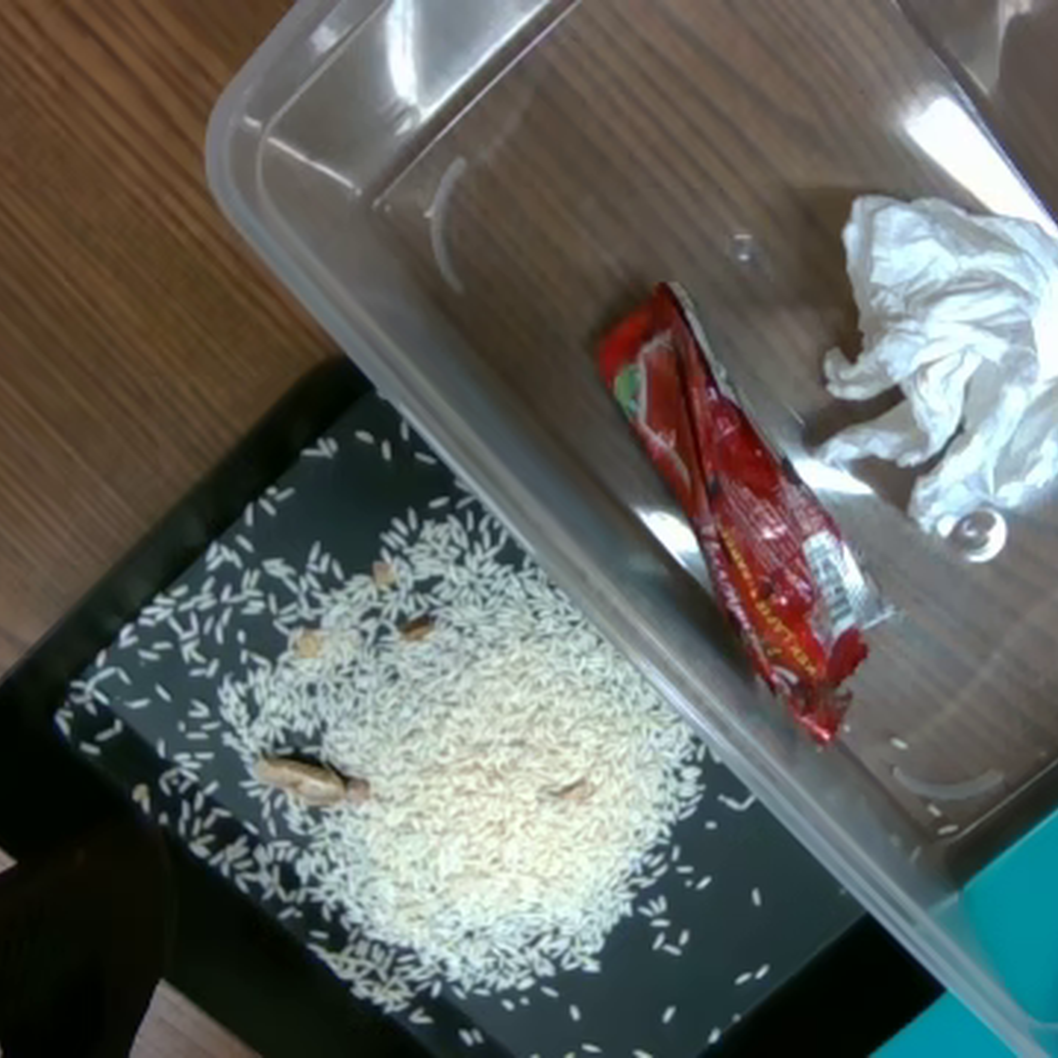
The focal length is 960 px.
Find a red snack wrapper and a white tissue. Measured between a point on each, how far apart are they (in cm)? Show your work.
Red snack wrapper: at (794, 592), depth ~ 28.3 cm
White tissue: at (1035, 368), depth ~ 24.6 cm
Offset across the image ~ 8.2 cm
Depth offset = 28.3 - 24.6 = 3.7 cm
Straight-line distance = sqrt(offset across the image**2 + depth offset**2) = sqrt(8.2**2 + 3.7**2) = 9.0 cm
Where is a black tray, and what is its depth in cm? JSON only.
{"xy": [248, 971], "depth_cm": 32.0}
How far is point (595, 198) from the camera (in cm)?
28.4
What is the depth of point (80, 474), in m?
0.29
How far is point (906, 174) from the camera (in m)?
0.29
